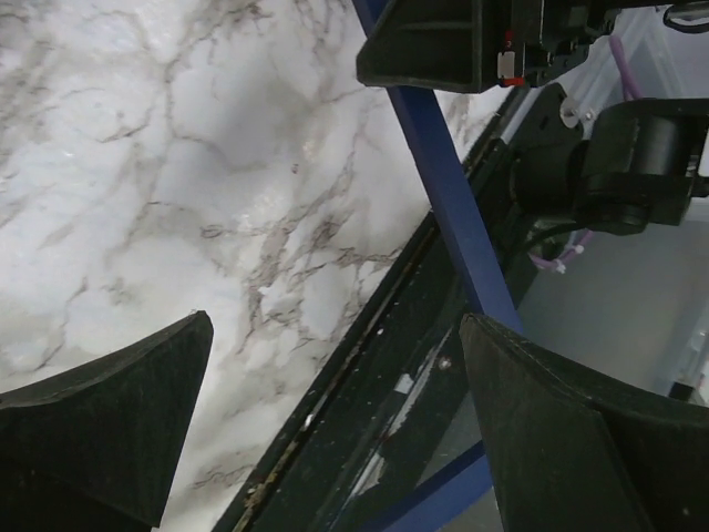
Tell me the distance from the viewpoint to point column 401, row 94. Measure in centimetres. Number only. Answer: 21.2
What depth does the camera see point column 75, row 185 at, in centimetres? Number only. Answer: 22.4
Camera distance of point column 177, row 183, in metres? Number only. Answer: 0.251
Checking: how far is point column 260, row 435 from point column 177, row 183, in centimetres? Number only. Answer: 17.5
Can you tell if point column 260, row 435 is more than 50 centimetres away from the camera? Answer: No
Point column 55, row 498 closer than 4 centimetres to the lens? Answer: No
